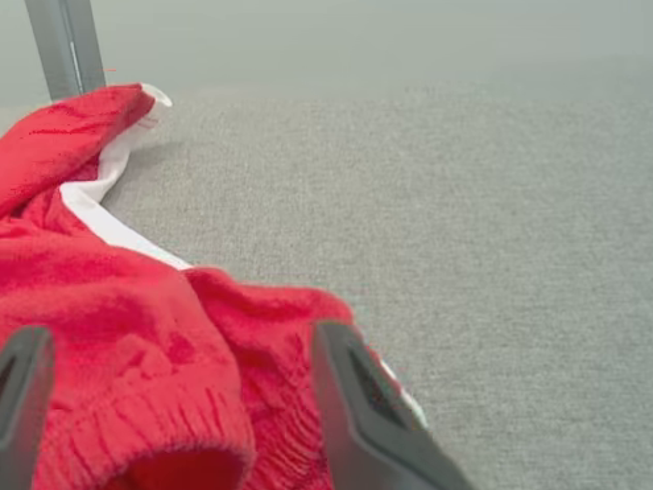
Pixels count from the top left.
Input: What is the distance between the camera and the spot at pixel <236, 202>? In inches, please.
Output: Depth: 12.3in.
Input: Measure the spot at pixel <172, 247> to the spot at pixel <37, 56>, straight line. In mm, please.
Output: Just about 576mm.
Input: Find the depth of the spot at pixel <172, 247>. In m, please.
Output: It's roughly 0.281m from the lens.
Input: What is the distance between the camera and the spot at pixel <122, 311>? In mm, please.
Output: 161mm, roughly.
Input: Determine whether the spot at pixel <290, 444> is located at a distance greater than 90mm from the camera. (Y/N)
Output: Y
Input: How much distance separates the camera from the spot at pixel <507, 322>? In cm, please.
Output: Maybe 25.5cm.
